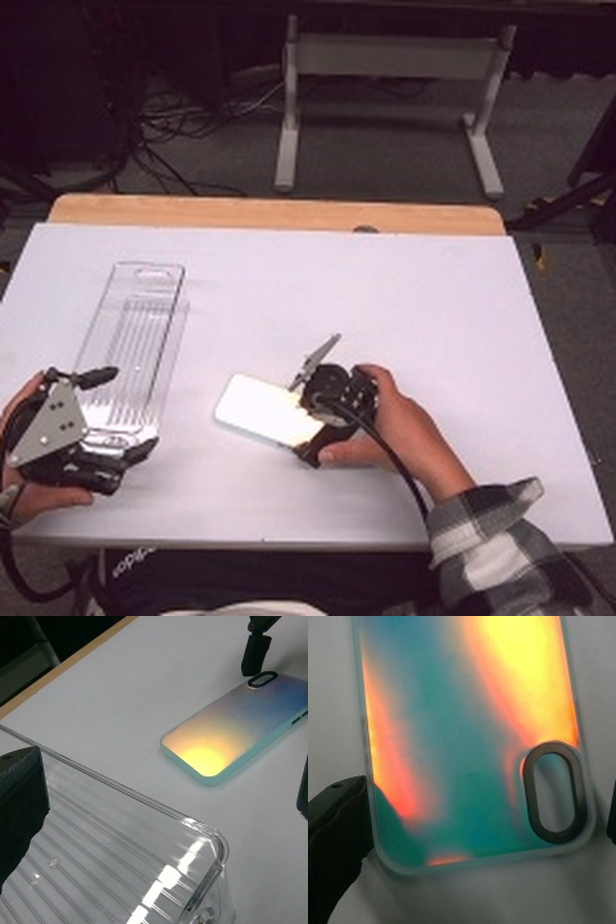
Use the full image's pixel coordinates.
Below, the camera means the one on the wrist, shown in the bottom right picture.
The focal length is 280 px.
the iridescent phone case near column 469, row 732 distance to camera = 10 cm
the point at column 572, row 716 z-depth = 10 cm
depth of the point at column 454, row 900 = 10 cm
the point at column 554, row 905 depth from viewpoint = 10 cm
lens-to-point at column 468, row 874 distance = 10 cm
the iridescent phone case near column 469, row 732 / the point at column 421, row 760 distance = 2 cm
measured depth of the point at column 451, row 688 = 11 cm
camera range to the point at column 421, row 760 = 10 cm
